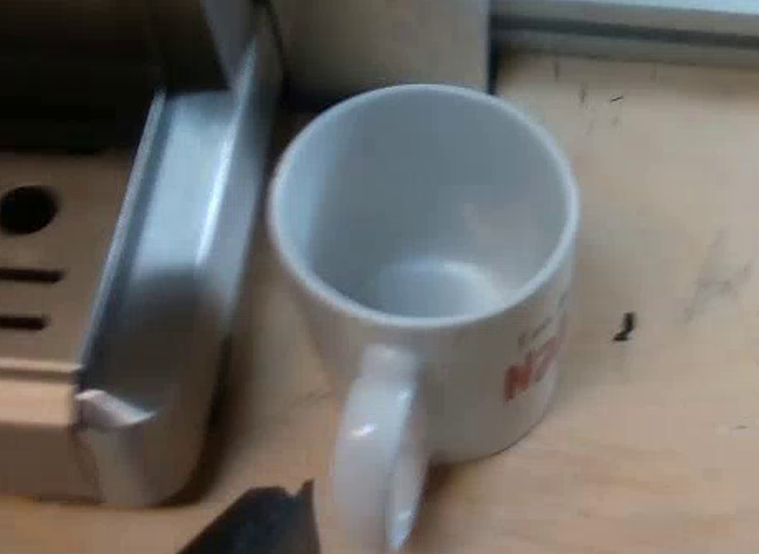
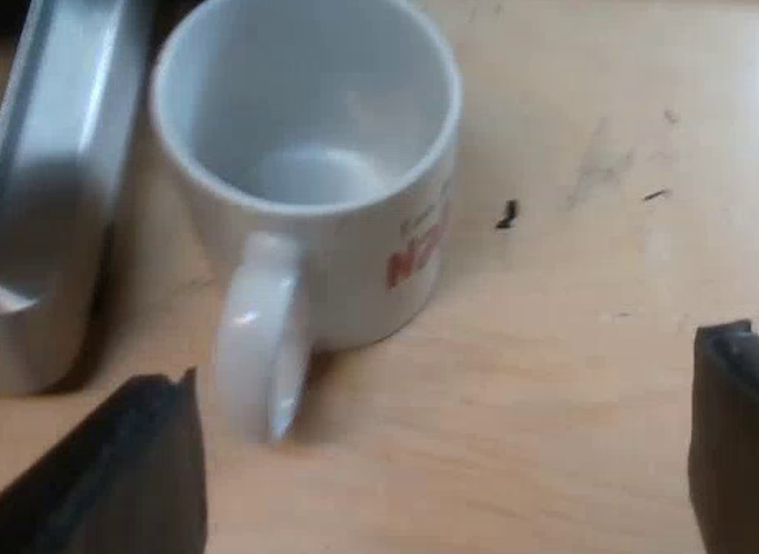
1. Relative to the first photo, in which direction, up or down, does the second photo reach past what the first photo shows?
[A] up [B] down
[B]
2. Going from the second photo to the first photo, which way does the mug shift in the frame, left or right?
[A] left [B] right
[B]
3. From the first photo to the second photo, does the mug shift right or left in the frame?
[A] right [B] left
[B]
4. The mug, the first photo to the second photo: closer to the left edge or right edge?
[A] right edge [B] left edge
[B]
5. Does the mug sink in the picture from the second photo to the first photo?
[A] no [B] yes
[B]
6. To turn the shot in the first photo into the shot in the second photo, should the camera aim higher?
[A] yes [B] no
[B]
